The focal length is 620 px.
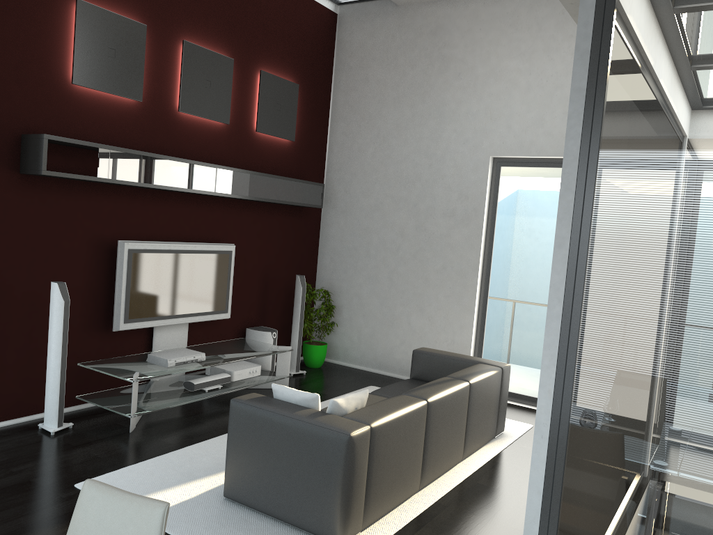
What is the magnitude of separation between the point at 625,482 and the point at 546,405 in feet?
1.06

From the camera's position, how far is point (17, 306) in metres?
4.86

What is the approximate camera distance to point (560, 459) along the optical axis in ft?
6.72

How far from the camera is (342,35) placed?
26.1ft

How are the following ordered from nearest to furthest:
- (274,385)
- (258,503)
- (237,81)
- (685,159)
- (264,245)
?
(685,159) < (258,503) < (274,385) < (237,81) < (264,245)

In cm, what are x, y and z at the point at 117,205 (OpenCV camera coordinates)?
(-214, -55, 553)

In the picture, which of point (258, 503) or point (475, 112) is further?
point (475, 112)

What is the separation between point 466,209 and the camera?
7053 millimetres

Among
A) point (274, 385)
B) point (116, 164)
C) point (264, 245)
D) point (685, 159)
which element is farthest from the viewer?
point (264, 245)

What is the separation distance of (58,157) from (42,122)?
0.29m

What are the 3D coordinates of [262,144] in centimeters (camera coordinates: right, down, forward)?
(-107, -140, 705)

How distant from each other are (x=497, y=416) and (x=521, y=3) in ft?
14.4

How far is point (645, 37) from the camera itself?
190 centimetres

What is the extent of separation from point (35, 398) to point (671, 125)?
504 cm

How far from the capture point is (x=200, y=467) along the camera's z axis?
14.3 feet

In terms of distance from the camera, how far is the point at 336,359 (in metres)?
8.04

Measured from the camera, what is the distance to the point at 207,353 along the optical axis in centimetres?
608

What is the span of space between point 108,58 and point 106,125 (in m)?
0.56

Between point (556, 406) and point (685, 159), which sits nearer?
point (685, 159)

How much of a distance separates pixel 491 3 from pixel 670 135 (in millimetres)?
5630

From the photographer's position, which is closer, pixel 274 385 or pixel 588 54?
pixel 588 54

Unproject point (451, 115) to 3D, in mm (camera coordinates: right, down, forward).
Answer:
(1100, -1752, 7145)

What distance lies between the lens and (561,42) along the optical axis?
6467mm
